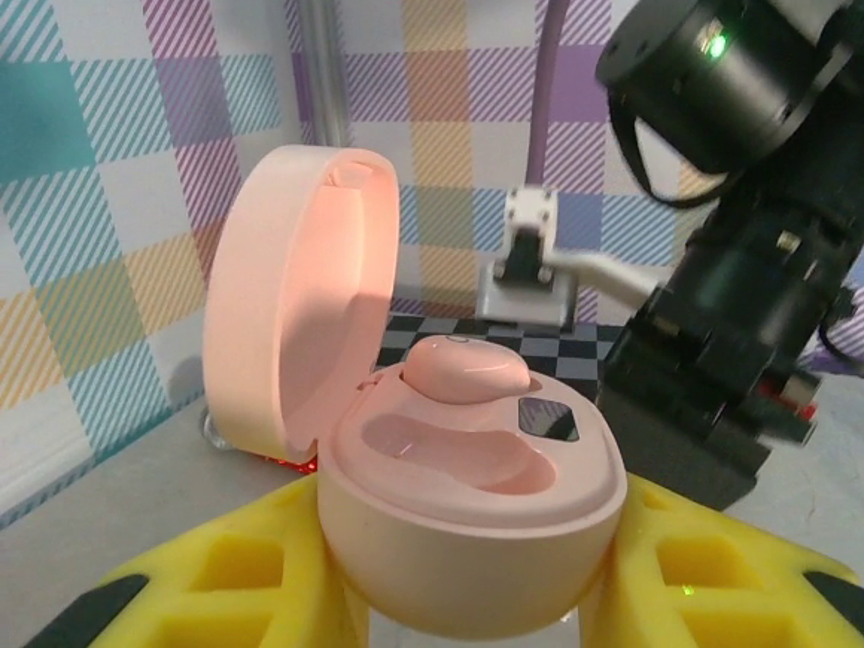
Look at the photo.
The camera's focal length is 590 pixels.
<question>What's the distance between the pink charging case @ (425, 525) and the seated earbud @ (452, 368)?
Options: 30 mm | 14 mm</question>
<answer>30 mm</answer>
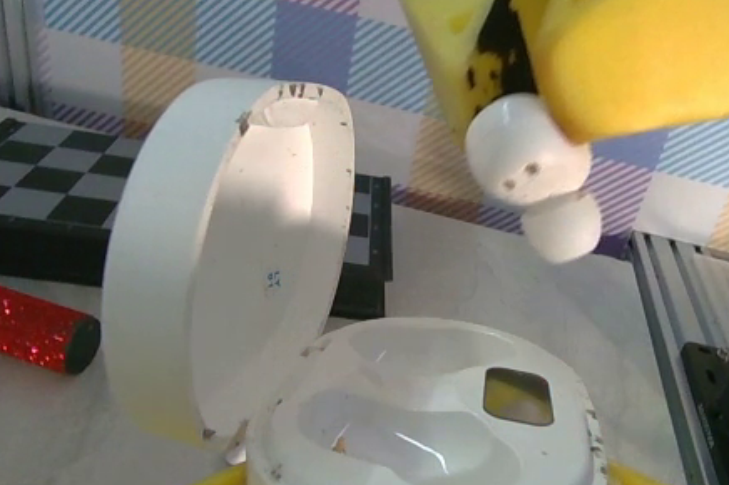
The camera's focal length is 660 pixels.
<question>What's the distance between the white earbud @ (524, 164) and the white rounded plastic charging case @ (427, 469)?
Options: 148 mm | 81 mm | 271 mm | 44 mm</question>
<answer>44 mm</answer>
